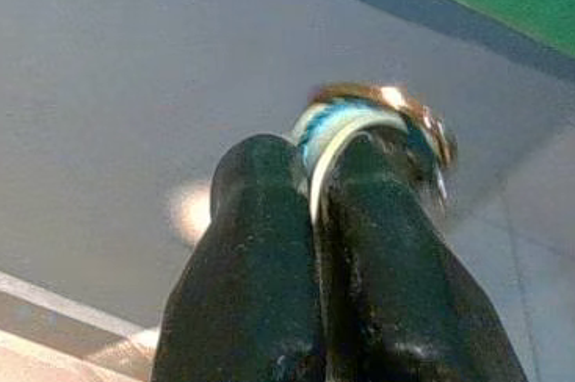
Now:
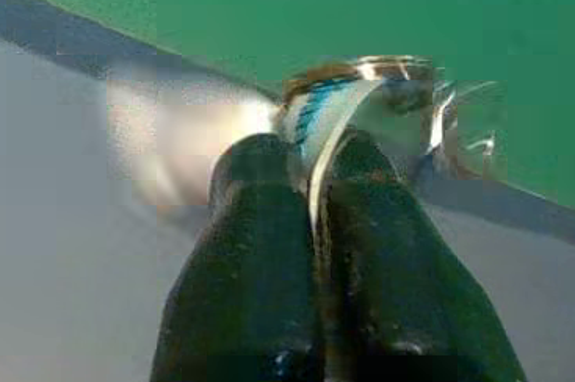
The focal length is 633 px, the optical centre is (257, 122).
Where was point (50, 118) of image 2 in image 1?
out of view
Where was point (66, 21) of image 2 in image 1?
out of view
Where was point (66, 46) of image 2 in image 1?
out of view
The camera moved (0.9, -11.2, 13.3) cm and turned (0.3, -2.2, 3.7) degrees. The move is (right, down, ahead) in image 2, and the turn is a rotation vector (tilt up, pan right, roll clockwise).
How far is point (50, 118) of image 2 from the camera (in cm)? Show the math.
Match in image 1: out of view, so can't triangulate
Depth by eye ≈ 29.1 cm
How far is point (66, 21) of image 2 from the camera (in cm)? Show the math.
Match in image 1: out of view, so can't triangulate
Depth by eye ≈ 25.2 cm
